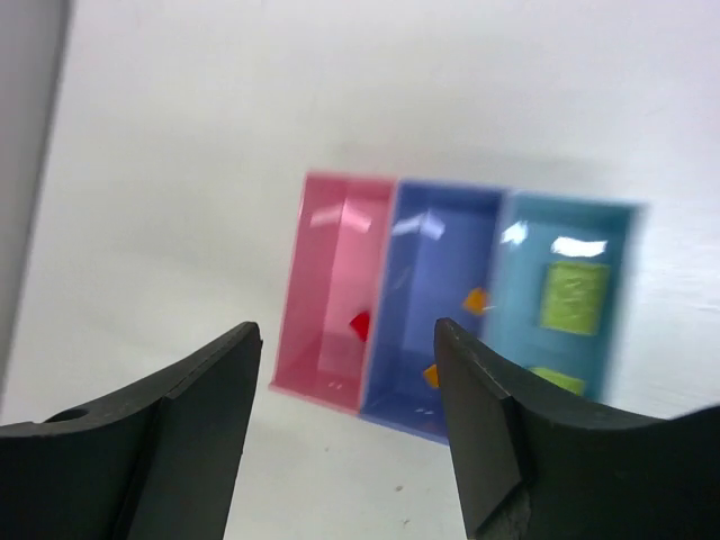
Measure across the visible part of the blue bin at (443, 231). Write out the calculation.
Physical size ≈ 16.9 cm
Opposite edges: (410, 432), (451, 186)
Size in the image = √((451 - 410)² + (432 - 186)²) = 249 px
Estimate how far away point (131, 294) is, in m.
0.491
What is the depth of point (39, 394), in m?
0.539
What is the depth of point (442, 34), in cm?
37.4
